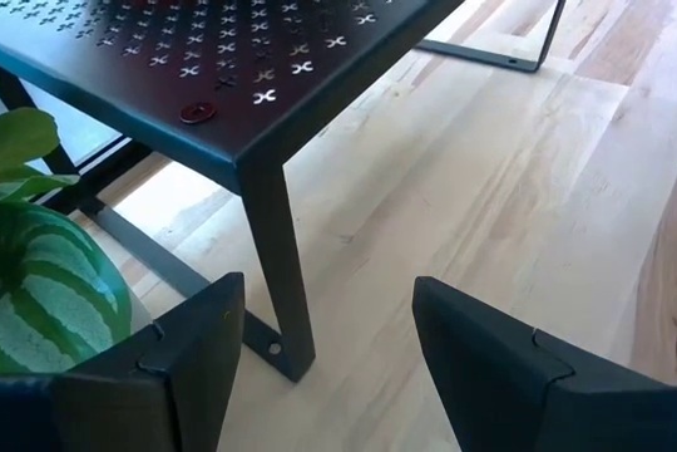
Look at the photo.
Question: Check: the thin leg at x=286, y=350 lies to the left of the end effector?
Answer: yes

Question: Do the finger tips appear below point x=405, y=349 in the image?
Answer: no

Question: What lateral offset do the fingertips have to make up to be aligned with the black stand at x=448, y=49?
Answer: right 130 mm

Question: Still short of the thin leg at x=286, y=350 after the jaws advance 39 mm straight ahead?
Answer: yes

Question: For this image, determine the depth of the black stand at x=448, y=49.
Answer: about 368 mm

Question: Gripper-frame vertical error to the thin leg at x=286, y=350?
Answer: down 53 mm

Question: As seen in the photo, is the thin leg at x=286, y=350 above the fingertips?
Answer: no

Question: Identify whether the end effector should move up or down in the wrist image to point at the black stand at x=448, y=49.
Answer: up

